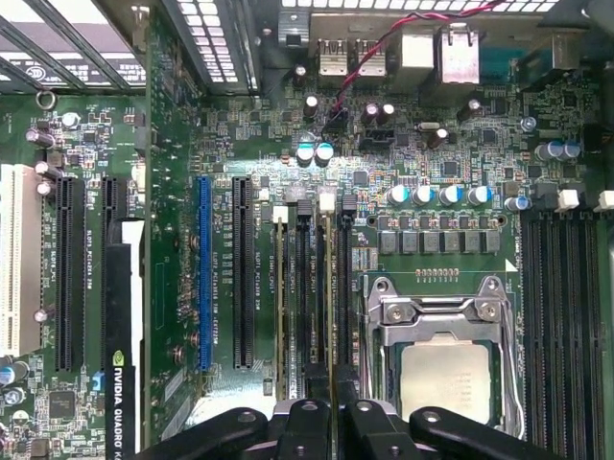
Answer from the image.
The distance from the camera to the spot at (596, 228) is 7.5 inches.
From the viewpoint of this photo, the square processor socket located at (443, 354) is 7.1 inches away.
The range from the camera to the spot at (223, 397) is 7.2 inches.
The picture puts the spot at (598, 425) at a depth of 7.4 inches.
In the real scene, the spot at (9, 161) and the square processor socket located at (443, 354) are separated by 9.0 inches, point to point.
When the spot at (561, 155) and the spot at (342, 412) are compared by camera distance, the farther is the spot at (561, 155).
Seen from the camera, the spot at (417, 155) lies at a depth of 7.5 inches.
Seen from the camera, the spot at (9, 161) lies at a depth of 7.1 inches.
